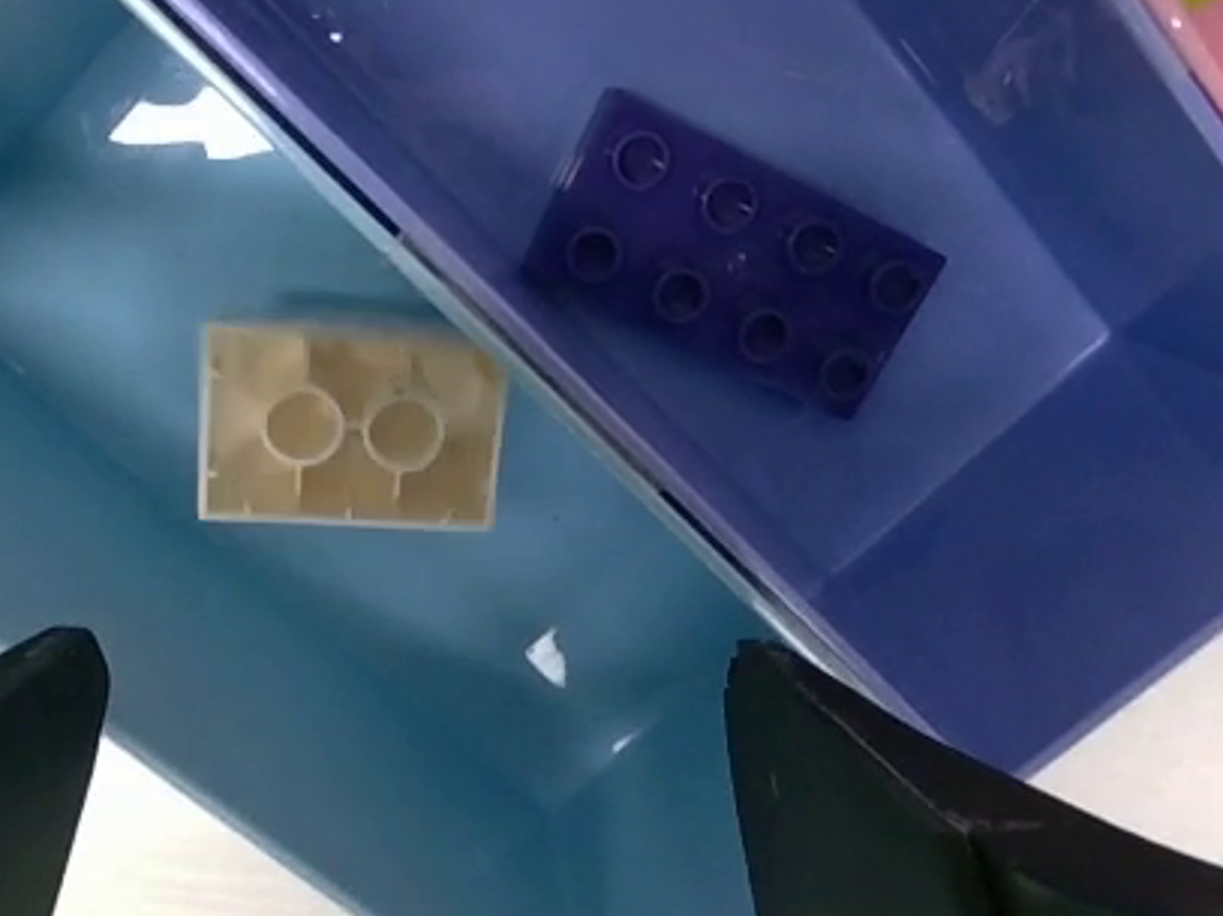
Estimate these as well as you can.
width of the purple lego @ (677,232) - 3.1 cm
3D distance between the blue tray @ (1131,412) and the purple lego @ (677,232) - 8.0 cm
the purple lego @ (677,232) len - 6.4 cm
